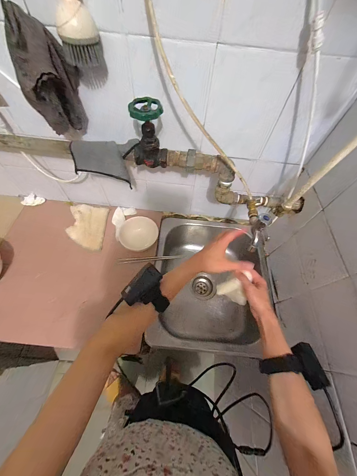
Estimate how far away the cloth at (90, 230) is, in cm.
64.9
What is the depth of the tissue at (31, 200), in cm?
68.8
